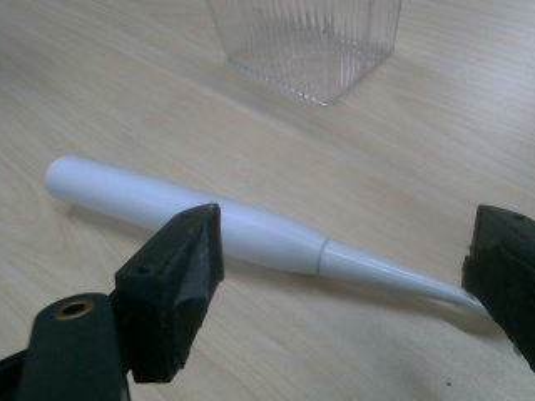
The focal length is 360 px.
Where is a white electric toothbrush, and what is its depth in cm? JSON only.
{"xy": [266, 239], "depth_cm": 15.5}
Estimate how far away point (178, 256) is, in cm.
7.1
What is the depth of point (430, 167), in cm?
19.5
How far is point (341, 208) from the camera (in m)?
0.18
